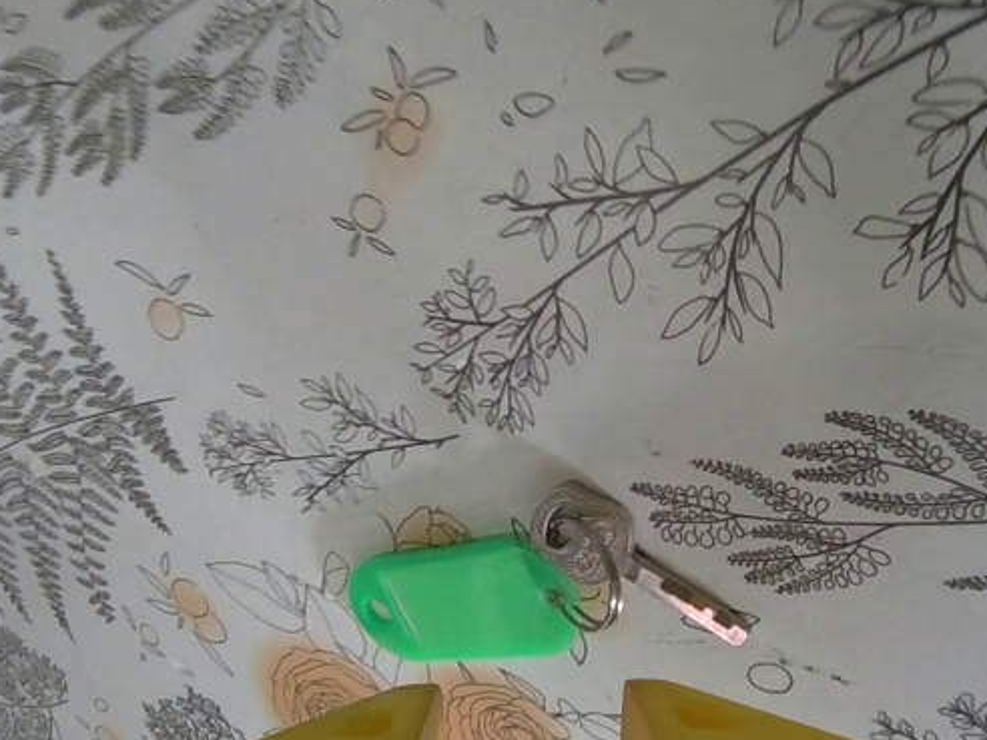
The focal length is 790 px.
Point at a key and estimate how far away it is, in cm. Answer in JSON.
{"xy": [574, 502], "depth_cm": 11.7}
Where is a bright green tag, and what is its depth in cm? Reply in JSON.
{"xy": [468, 602], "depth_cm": 12.9}
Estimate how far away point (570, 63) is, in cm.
9.4
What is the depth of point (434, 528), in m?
0.13
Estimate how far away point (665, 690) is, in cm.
8.6
